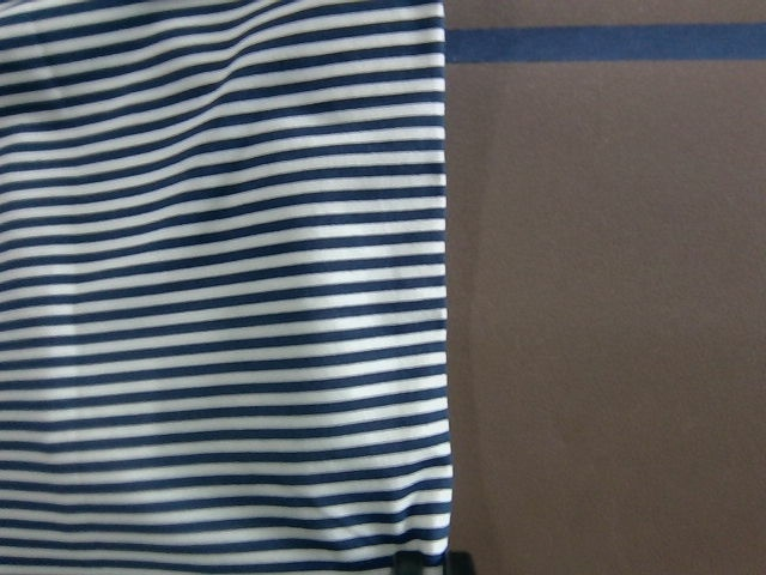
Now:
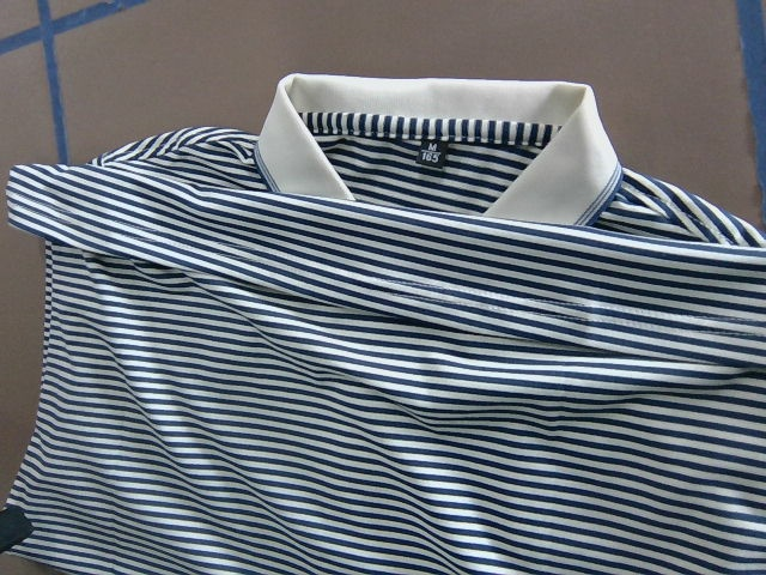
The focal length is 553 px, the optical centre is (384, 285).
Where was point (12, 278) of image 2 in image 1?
out of view
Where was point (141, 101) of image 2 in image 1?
out of view
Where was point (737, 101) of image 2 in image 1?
out of view
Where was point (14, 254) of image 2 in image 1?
out of view
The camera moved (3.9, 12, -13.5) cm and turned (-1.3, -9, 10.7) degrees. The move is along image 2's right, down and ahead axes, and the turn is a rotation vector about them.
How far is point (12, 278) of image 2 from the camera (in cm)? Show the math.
Match in image 1: out of view, so can't triangulate
Depth by eye ≈ 37.6 cm
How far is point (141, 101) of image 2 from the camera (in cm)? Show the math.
Match in image 1: out of view, so can't triangulate
Depth by eye ≈ 33.9 cm
